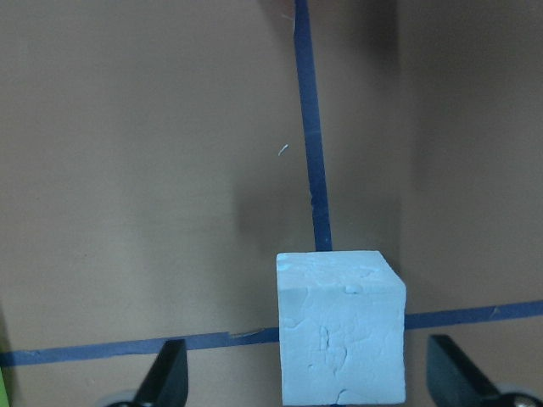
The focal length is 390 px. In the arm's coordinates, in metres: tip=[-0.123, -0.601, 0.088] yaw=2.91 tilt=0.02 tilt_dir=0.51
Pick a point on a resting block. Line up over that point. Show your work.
Resting block: at (342, 298)
Going straight down, the gripper lands at: (301, 322)
Error right in the image ≈ 0.018 m
Error up in the image ≈ 0.010 m
Image right, in the arm's axes = (cos(yaw), sin(yaw)) = (cos(2.91), sin(2.91)) = (-0.973, 0.230)
Image up, in the arm's axes = (-sin(yaw), cos(yaw)) = (-0.230, -0.973)
Move = error right * image right + error up * image up = 0.018 * (-0.973, 0.230) + 0.010 * (-0.230, -0.973) = (-0.020, -0.006) m
Goal = tip + move = (-0.123, -0.601) + (-0.020, -0.006) = (-0.143, -0.607) m
Distance to move = sqrt((-0.020)^2 + (-0.006)^2) = 0.021 m
Lined up before the move (within 0.02 m)? 0.021 >= 0.02, so no
